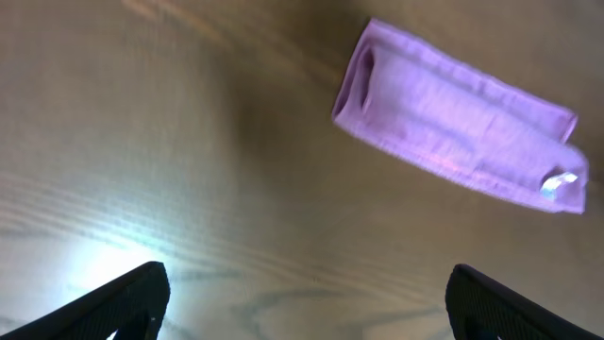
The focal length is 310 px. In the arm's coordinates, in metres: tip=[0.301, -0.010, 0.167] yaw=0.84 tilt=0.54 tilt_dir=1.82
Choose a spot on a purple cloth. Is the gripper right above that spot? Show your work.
Purple cloth: pixel (430, 110)
Where the gripper would land: (237, 206)
Offset right in the picture ≈ 0.174 m
Offset up in the picture ≈ 0.089 m
Picture right, in the arm's axes = (cos(yaw), sin(yaw)) = (cos(0.84), sin(0.84)) = (0.667, 0.745)
Picture up, in the arm's axes = (-sin(yaw), cos(yaw)) = (-0.745, 0.667)
Move = offset right * picture right + offset up * picture up = 0.174 * (0.667, 0.745) + 0.089 * (-0.745, 0.667) = (0.050, 0.189) m
Target = tip + move = (0.301, -0.010) + (0.050, 0.189) = (0.351, 0.179) m
Length of the move = sqrt(0.050^2 + 0.189^2) = 0.196 m
Lined up (within 0.02 m)? 0.196 >= 0.02, so no
